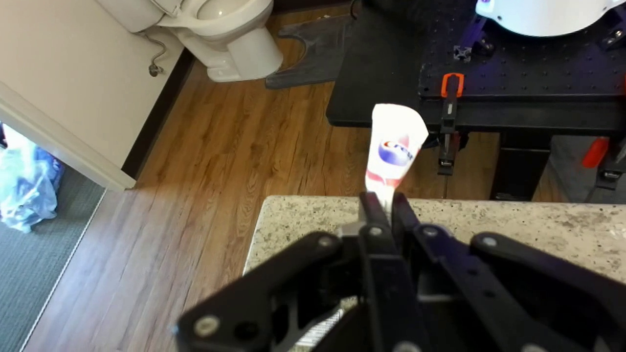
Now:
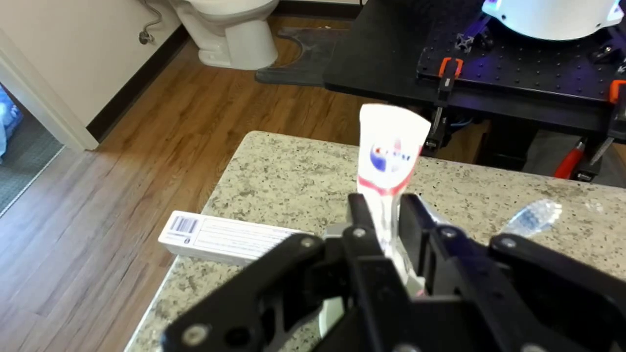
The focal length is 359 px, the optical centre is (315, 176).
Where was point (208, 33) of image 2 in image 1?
[212, 51]
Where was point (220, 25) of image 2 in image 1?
[222, 42]
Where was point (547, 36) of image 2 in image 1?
[548, 33]
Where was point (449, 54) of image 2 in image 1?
[449, 68]
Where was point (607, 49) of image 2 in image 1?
[618, 33]
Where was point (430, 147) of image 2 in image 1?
[446, 167]
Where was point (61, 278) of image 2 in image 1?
[131, 314]
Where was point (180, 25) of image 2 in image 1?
[184, 49]
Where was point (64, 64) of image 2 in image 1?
[89, 116]
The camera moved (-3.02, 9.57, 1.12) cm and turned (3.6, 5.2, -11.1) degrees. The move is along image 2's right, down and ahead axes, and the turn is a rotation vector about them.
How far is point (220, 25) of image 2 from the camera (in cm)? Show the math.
Match in image 1: (222, 42)
Lens distortion: small
With the camera's turn undone = (222, 42) rotated by (-3.6, -5.2, 11.1) degrees = (215, 46)
Disparity in y = 46 - 25 = 21 px
Pixels from centre = 46 - 176 = -130 px
Depth = (focal length * move down - pixels from centre * move ahead) / disparity = (359 * 9.57 - (-130) * 1.12) / 21 = (3435.63 - (-145.6)) / 21 = 3581.23 / 21 = 170.5 cm
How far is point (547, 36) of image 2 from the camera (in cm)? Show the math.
Match in image 1: (548, 33)
Lens distortion: small
With the camera's turn undone = (548, 33) rotated by (-3.6, -5.2, 11.1) degrees = (520, 106)
Disparity in y = 106 - 36 = 70 px
Pixels from centre = 106 - 176 = -70 px
Depth = (focal length * move down - pixels from centre * move ahead) / disparity = (359 * 9.57 - (-70) * 1.12) / 70 = (3435.63 - (-78.4)) / 70 = 3514.03 / 70 = 50.2 cm
